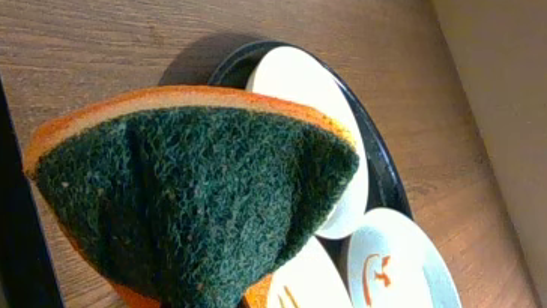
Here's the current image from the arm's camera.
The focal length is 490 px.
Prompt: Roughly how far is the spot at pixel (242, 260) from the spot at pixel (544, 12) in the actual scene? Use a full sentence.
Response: As the crow flies, the spot at pixel (242, 260) to the spot at pixel (544, 12) is 43.4 inches.

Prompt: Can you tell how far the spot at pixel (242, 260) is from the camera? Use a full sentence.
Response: The distance from the camera to the spot at pixel (242, 260) comes out to 3.2 inches.

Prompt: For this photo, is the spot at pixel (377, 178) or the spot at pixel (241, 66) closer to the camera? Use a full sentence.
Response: Between the spot at pixel (377, 178) and the spot at pixel (241, 66), the lens is nearest to the spot at pixel (241, 66).

